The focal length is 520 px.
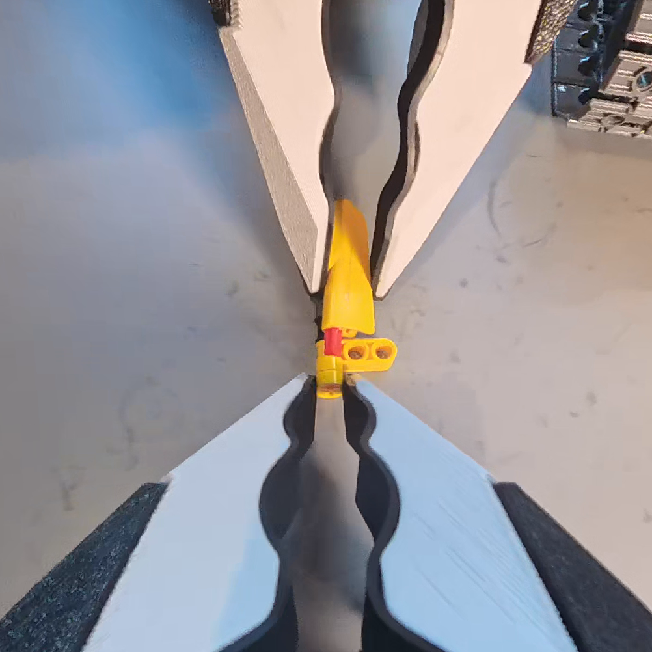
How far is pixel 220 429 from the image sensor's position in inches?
5.90

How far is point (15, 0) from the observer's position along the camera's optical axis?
20.0 centimetres

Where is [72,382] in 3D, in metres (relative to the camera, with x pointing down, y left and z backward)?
(0.018, 0.073, -0.152)

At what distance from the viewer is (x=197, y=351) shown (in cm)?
15.9

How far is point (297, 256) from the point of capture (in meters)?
0.153

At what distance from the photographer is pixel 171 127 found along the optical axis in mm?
187

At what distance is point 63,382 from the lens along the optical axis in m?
0.152

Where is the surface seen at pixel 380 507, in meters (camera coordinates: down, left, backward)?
(0.037, -0.011, -0.099)

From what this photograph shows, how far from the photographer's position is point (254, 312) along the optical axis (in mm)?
165

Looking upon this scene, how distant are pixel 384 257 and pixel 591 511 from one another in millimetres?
97

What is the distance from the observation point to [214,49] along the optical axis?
200mm

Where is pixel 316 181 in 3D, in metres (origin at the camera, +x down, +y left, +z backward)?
(-0.033, 0.002, -0.137)

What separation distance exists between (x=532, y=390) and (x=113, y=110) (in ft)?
0.527

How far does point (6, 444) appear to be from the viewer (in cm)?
14.3
